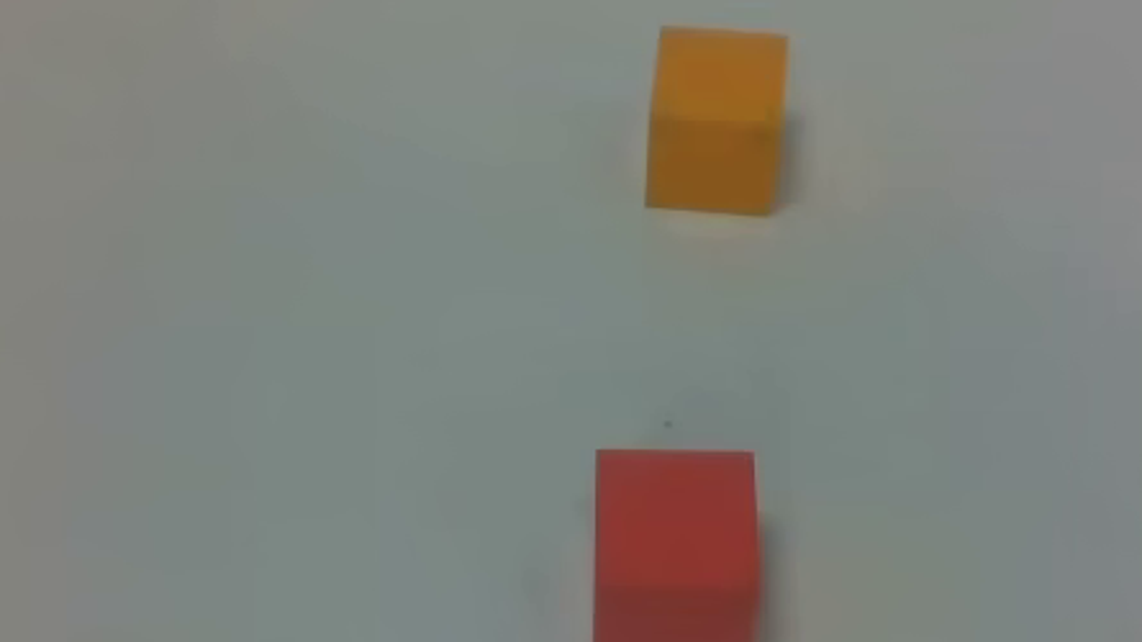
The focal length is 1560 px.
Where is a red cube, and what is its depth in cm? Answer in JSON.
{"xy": [676, 555], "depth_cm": 37.2}
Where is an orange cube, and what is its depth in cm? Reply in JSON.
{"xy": [714, 119], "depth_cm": 47.5}
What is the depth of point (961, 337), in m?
0.48
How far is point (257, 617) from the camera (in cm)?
40.6
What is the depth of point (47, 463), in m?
0.43
